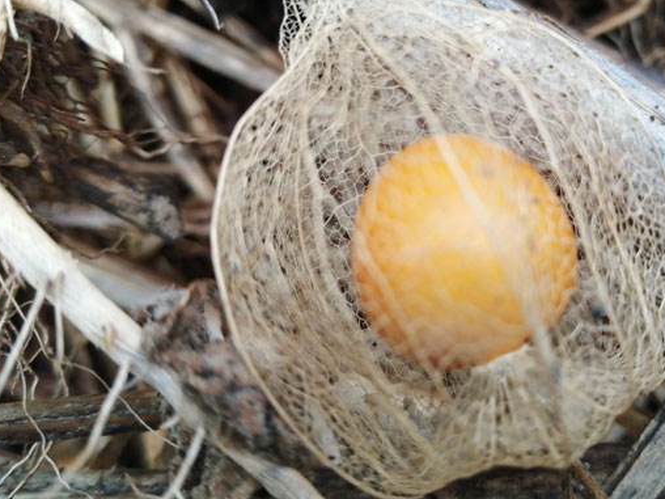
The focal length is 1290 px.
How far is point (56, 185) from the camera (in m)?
0.089
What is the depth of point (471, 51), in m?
0.078
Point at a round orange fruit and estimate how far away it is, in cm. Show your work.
Location: (460, 252)
Opposite edges: (449, 134), (473, 364)
Size in pixels = √((473 - 449)² + (364 - 134)²) = 231 px
Real size ≈ 1.3 cm
Depth = focal length × real size / size in pixels = 1290 × 1.3 / 231 = 7.3 cm
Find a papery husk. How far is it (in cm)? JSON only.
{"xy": [322, 186], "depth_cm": 8.1}
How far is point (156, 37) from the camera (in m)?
0.097
